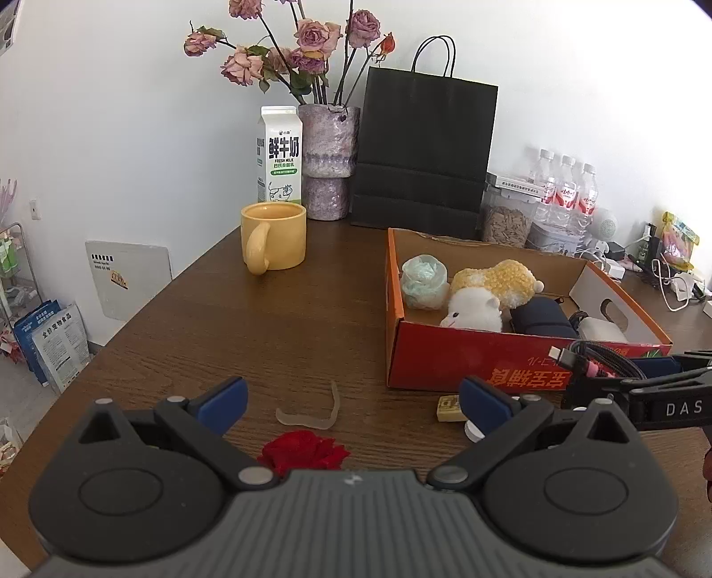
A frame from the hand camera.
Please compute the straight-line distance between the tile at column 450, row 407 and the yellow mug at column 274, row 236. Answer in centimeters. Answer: 30.7 centimetres
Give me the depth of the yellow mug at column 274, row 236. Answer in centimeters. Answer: 42.8 centimetres
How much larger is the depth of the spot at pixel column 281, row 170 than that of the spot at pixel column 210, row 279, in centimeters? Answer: 15.0 centimetres
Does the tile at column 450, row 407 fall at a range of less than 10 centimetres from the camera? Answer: no
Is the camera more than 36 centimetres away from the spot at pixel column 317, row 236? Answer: yes
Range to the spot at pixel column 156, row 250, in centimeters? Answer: 88.6 centimetres
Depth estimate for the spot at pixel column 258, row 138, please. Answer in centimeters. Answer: 56.4 centimetres
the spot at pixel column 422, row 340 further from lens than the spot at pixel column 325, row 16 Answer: no
